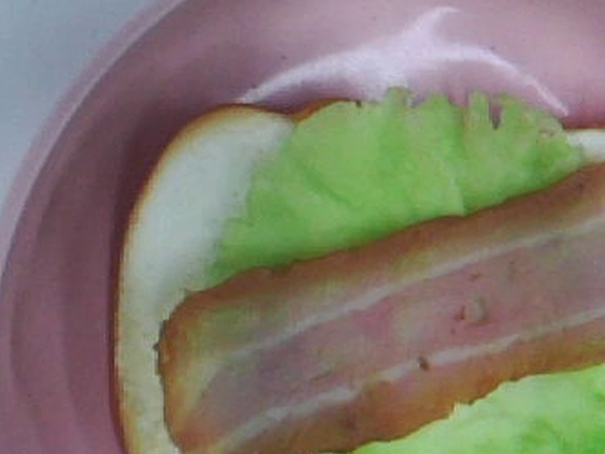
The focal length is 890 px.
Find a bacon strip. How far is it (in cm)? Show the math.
Position in the image: (347, 347)
Edges: (401, 231), (454, 403)
Size in the image = √((454 − 401)² + (403 − 231)²) = 180 px
Actual size ≈ 4.1 cm
Distance from the camera = focal length × actual size / size in the image = 890 × 4.1 / 180 = 20.3 cm
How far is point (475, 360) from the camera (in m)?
0.20
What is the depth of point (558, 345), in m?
0.21
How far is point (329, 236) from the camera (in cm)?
19.0
